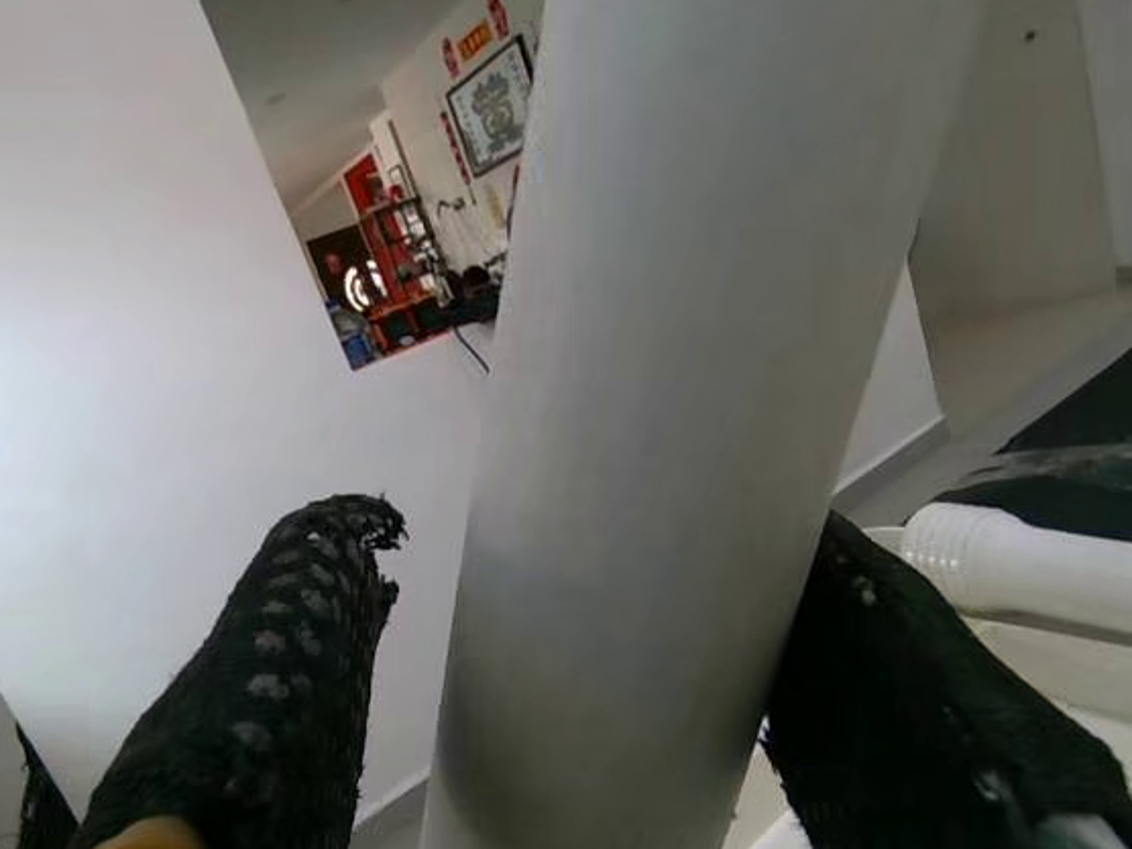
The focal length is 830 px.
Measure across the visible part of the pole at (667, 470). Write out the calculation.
Actual size: about 3.0 cm
Endpoints: (482, 442), (829, 495)
Size in pixels = sqrt((829 - 482)^2 + (495 - 442)^2) = 351 px
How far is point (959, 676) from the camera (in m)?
0.062
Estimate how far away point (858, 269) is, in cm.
6.2
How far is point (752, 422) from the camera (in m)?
0.065
